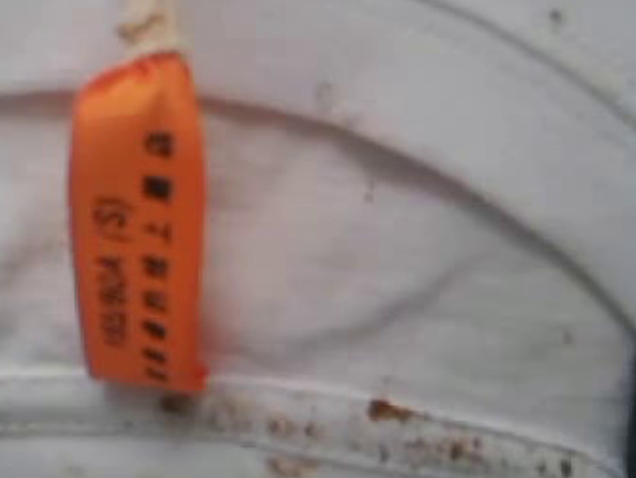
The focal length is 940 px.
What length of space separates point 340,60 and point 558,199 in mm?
34

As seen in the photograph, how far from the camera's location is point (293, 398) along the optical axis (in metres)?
0.13

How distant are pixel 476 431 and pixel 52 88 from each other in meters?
0.07

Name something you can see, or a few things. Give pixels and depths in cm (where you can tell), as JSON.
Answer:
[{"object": "orange tag", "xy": [144, 228], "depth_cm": 10.8}, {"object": "collar", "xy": [409, 35]}]

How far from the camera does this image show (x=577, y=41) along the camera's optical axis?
0.12 m

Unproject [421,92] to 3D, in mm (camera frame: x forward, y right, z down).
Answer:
(117, 13, -18)

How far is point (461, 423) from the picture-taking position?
0.441 ft

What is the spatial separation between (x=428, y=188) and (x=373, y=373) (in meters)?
0.03

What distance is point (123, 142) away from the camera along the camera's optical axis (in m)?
0.10

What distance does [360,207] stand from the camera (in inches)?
4.87

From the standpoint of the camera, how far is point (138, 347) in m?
0.12

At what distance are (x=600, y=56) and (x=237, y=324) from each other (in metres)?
0.06

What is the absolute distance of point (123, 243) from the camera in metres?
0.11

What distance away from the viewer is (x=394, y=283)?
5.03 inches

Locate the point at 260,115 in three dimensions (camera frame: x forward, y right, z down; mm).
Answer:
(116, -7, -15)
